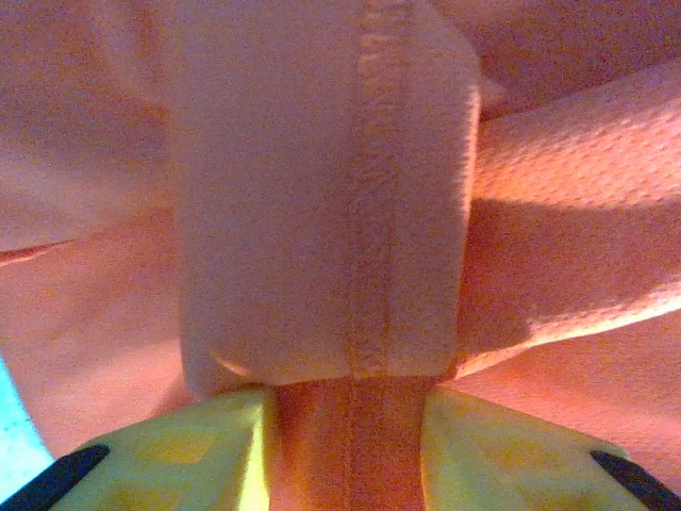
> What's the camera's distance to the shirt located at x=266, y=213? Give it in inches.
approx. 3 in
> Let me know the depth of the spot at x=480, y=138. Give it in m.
approx. 0.08 m
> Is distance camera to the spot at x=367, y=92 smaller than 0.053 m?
no
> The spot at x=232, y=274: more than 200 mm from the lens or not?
no
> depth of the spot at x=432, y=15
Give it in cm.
approx. 7 cm
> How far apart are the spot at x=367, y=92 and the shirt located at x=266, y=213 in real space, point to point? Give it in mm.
approx. 31 mm
